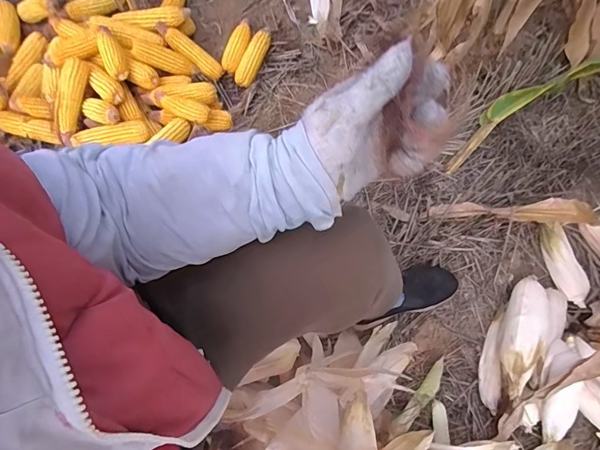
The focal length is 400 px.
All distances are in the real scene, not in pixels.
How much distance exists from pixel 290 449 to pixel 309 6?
46.41 inches

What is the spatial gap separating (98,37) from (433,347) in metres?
1.04

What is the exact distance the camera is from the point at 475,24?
0.89 metres

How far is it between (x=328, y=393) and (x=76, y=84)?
921 mm

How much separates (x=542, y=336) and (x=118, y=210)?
0.76 meters

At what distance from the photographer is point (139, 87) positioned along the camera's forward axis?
108.4 centimetres

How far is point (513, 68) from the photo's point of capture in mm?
1041

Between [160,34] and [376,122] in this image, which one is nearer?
[376,122]

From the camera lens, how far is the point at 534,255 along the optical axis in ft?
2.97

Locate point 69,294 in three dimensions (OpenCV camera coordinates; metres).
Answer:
(-0.124, 0.038, 0.212)

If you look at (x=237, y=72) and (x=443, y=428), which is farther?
(x=237, y=72)

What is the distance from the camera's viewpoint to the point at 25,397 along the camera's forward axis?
0.15m

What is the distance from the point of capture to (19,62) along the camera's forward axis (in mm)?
1102

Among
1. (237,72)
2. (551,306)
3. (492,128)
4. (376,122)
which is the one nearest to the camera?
(376,122)

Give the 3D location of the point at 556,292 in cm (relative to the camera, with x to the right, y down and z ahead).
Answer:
(54.9, 14.8, 83.3)

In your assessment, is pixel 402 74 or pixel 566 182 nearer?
pixel 402 74

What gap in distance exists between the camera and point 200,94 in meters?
1.06

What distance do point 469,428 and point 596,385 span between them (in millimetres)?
260

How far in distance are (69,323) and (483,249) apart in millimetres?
865

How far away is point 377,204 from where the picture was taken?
967mm

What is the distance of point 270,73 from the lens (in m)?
1.18

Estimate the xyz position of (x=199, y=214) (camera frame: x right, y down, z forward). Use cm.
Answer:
(-8.8, -0.8, 34.9)

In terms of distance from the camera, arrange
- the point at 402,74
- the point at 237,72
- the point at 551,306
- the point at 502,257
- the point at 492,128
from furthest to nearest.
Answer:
1. the point at 237,72
2. the point at 492,128
3. the point at 502,257
4. the point at 551,306
5. the point at 402,74
